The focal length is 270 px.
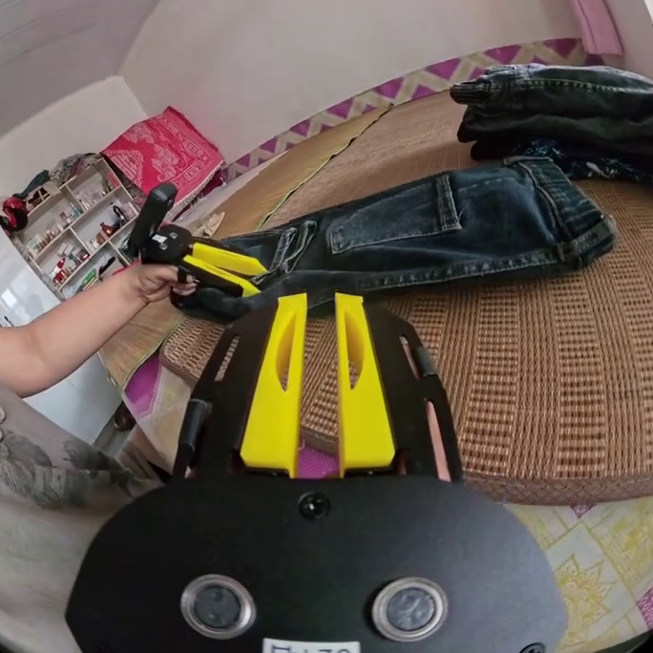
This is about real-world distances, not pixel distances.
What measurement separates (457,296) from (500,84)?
0.370m

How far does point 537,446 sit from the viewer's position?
14.7 centimetres

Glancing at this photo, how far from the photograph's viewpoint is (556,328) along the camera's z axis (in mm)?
188

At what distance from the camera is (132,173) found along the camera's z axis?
193.3 cm

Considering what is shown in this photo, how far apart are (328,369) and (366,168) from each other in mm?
637

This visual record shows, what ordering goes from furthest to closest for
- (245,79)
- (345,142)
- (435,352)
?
(245,79) > (345,142) > (435,352)

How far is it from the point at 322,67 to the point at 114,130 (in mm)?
2474

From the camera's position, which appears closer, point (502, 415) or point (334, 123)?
point (502, 415)

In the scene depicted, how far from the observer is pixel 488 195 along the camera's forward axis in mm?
250

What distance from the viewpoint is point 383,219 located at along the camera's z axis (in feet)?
1.081

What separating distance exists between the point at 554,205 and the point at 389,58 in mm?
1892

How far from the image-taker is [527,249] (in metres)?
0.208

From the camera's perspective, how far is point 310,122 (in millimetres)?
1805

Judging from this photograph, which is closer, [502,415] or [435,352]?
[502,415]

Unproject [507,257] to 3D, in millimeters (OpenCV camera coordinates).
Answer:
(172, -62, 219)

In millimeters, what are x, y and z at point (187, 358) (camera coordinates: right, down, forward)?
(-233, 57, 424)

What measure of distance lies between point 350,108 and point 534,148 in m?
1.858

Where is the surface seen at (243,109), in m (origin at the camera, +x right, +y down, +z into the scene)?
(-0.761, -1.952, 1.912)

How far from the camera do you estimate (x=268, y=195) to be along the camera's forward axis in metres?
0.982

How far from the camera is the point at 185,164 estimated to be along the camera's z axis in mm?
2241

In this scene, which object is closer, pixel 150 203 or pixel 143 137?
pixel 150 203

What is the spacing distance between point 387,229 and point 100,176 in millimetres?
3192

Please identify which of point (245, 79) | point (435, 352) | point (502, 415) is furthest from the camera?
point (245, 79)
